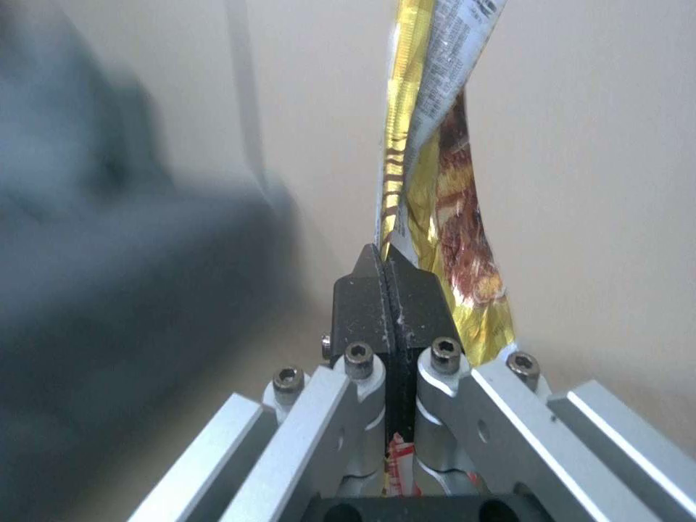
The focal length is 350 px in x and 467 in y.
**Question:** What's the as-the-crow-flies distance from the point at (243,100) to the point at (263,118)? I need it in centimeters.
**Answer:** approx. 7 centimeters

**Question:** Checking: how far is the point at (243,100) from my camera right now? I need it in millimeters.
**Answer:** approx. 917 millimeters

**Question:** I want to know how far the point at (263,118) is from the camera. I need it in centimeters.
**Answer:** approx. 91 centimeters

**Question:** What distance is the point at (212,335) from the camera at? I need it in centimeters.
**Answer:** approx. 81 centimeters

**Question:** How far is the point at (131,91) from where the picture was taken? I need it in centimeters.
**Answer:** approx. 107 centimeters

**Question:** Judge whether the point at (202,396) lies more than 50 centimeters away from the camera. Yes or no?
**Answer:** yes

